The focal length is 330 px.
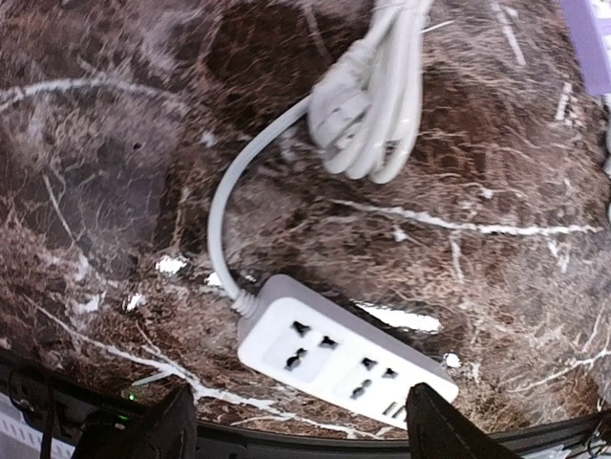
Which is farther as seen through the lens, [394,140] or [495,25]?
[495,25]

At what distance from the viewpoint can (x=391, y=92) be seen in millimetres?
131

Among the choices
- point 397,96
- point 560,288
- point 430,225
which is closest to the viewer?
point 397,96

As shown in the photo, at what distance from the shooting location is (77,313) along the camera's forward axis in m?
0.180

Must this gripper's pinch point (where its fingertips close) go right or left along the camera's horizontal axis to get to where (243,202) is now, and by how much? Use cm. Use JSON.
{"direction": "left", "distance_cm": 3.2}

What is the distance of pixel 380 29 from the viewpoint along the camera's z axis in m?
0.139

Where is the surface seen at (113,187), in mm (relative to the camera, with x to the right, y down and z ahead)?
(-105, -24, 166)

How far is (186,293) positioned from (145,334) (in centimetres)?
4.4

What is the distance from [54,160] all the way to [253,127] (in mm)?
124

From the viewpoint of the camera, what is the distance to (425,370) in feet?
0.614

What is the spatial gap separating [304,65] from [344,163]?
6.5 cm

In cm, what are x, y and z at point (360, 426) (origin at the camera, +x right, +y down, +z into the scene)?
(5.1, 15.8, 23.1)

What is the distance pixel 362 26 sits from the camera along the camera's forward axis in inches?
6.37

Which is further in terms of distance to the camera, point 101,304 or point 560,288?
point 560,288

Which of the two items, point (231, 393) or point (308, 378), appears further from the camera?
point (231, 393)

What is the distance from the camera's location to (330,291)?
197mm

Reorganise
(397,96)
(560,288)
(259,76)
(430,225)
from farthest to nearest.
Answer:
(560,288) → (430,225) → (259,76) → (397,96)

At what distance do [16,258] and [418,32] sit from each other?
281 millimetres

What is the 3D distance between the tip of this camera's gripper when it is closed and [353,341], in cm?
8.6

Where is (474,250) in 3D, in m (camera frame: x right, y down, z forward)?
(0.122, 0.013, 0.205)

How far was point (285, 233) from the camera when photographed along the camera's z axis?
185mm

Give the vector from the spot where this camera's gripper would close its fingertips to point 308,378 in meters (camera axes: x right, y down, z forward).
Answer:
(0.004, 0.030, 0.083)

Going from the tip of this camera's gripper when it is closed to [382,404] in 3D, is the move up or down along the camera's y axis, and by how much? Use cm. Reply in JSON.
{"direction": "down", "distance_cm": 5.8}

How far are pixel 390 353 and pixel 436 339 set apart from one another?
0.062 meters

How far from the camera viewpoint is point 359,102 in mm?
135

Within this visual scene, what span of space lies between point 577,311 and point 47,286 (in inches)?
18.11

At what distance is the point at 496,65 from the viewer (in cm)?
17.5
